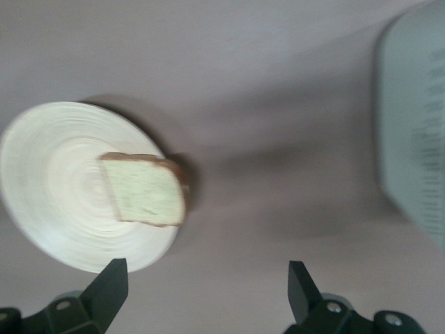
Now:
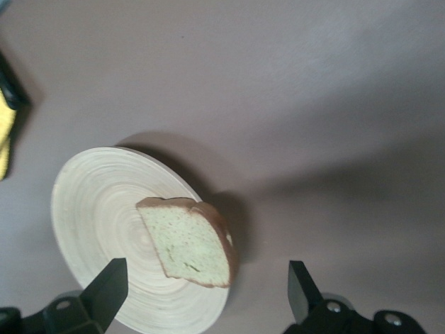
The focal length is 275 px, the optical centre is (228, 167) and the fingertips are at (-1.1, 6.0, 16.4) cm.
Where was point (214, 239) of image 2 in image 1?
[175, 188]
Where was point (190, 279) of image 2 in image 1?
[144, 221]
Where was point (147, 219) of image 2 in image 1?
[110, 170]
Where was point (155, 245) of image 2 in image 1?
[113, 193]
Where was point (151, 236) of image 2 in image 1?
[111, 186]
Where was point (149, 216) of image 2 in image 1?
[113, 168]
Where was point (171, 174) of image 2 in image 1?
[139, 134]
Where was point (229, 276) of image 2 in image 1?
[184, 217]
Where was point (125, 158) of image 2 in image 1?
[94, 115]
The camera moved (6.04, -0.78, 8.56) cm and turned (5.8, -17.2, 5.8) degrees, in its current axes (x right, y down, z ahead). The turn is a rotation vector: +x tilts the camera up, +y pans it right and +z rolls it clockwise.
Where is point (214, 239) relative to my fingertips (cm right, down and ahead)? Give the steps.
Same point in image 1: (175, 188)
Lens distortion: small
Without the rotation = (175, 188) rotated by (-5.8, 17.2, -5.8) degrees = (262, 217)
Shift in x = 262 - 214 = 48 px
Pixels from centre = 262 - 228 = 34 px
Depth = (focal length × move right - pixels from centre × move ahead) / shift = (275 × 6.04 - 34 × 8.56) / 48 = (1661 - 291.04) / 48 = 1369.96 / 48 = 28.5 cm
Right of the camera = (x - centre x) × depth / focal length = (214 - 228) × 28.5 / 275 = -1.5 cm
Down from the camera = (y - centre y) × depth / focal length = (239 - 167) × 28.5 / 275 = 7.5 cm
From the fingertips = (right, down, depth) - fingertips = (-1.5, 7.5, 28.5) - (-1.1, 6.0, 16.4) = (-0.4, 1.5, 12.1) cm
Between the fingers? no
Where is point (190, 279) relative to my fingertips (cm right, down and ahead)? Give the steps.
Same point in image 1: (144, 221)
Lens distortion: small
Without the rotation = (144, 221) rotated by (-5.8, 17.2, -5.8) degrees = (235, 252)
Shift in x = 235 - 190 = 45 px
Pixels from centre = 235 - 228 = 7 px
Depth = (focal length × move right - pixels from centre × move ahead) / shift = (275 × 6.04 - 7 × 8.56) / 45 = (1661 - 59.92) / 45 = 1601.08 / 45 = 35.6 cm
Right of the camera ≈ -4.9 cm
Down from the camera ≈ 14.7 cm
From the fingertips = (right, down, depth) - fingertips = (-4.9, 14.7, 35.6) - (-1.1, 6.0, 16.4) = (-3.8, 8.7, 19.2) cm
Between the fingers? no
